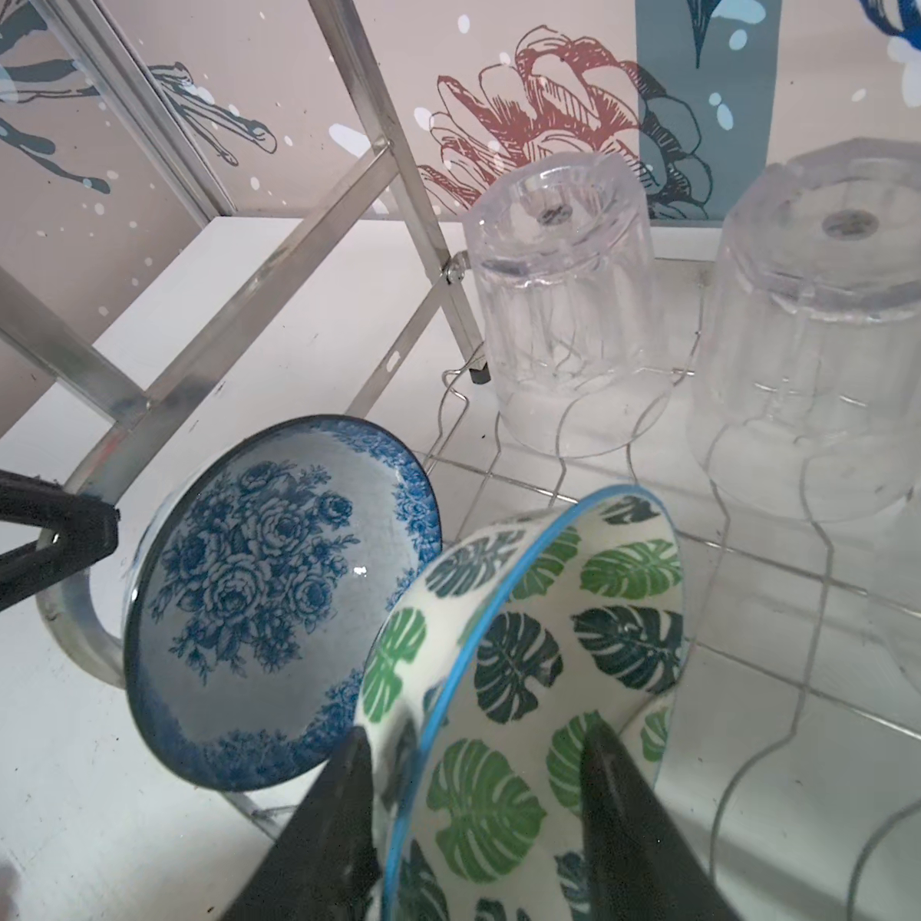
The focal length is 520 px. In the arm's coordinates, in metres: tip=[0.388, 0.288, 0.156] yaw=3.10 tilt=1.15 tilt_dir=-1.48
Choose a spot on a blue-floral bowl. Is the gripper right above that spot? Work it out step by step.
Blue-floral bowl: pixel (278, 558)
Where the gripper would land: (473, 748)
Error right in the image ≈ -0.093 m
Error up in the image ≈ 0.076 m
Image right, in the arm's axes = (cos(yaw), sin(yaw)) = (cos(3.10), sin(3.10)) = (-0.999, 0.042)
Image up, in the arm's axes = (-sin(yaw), cos(yaw)) = (-0.042, -0.999)
Move = error right * image right + error up * image up = -0.093 * (-0.999, 0.042) + 0.076 * (-0.042, -0.999) = (0.090, -0.080) m
Target = tip + move = (0.388, 0.288) + (0.090, -0.080) = (0.478, 0.208) m
Length of the move = sqrt(0.090^2 + (-0.080)^2) = 0.120 m
Lined up (within 0.02 m)? 0.120 >= 0.02, so no
